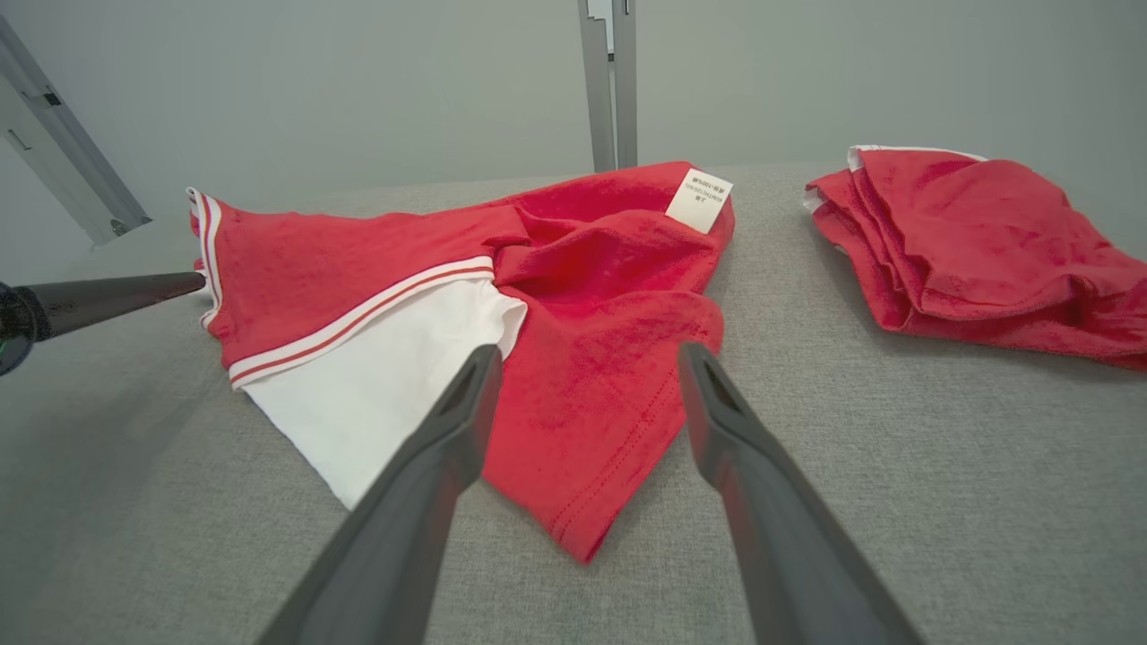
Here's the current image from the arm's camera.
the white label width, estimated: 2.5 cm.
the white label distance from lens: 24.0 cm.
